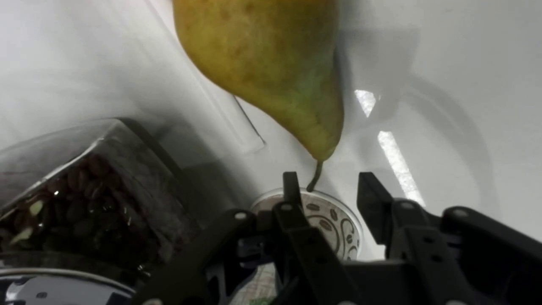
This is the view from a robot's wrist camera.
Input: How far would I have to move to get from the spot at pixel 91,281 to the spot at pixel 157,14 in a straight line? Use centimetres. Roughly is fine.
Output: Roughly 14 cm.
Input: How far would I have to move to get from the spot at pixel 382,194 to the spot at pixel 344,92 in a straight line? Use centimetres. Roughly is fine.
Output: Roughly 6 cm.
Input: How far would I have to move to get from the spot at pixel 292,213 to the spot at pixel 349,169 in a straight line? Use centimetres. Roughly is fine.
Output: Roughly 8 cm.
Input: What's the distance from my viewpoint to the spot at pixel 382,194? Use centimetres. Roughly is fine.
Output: 14 cm or so.
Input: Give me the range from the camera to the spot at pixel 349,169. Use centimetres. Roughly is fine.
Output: Looks like 19 cm.
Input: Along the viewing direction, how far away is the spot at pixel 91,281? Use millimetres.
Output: About 114 mm from the camera.
